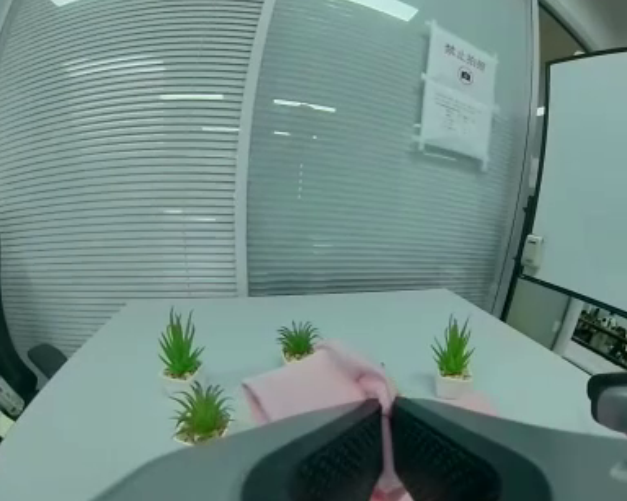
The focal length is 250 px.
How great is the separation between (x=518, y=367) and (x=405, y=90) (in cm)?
86.2

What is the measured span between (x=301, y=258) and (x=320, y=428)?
71.6 cm

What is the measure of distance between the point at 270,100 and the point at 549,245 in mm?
1036

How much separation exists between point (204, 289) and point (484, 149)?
1.097 metres

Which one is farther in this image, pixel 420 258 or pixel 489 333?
pixel 420 258

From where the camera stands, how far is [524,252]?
0.680m

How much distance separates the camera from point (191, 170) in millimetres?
686

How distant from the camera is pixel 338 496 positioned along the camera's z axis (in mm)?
60

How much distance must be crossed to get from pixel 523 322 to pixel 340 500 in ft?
5.510

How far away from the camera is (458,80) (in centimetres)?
70.2

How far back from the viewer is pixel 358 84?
695mm

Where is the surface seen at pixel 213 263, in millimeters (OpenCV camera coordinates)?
(-301, 35, 746)

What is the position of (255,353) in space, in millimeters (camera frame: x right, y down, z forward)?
(-113, 186, 440)

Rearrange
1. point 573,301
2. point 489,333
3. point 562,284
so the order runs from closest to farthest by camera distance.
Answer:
1. point 489,333
2. point 562,284
3. point 573,301

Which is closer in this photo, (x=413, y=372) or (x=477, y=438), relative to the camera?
(x=477, y=438)

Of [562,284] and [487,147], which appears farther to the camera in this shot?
[487,147]

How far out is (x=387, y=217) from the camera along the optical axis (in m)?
0.799

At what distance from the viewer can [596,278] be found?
0.445 m

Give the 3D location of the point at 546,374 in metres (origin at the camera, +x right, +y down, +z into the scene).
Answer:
(0.431, 0.234, 0.295)

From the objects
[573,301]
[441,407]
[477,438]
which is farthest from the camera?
[573,301]

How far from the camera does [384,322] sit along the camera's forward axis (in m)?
0.552

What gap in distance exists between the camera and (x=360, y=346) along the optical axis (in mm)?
454

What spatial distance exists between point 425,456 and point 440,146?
0.906m
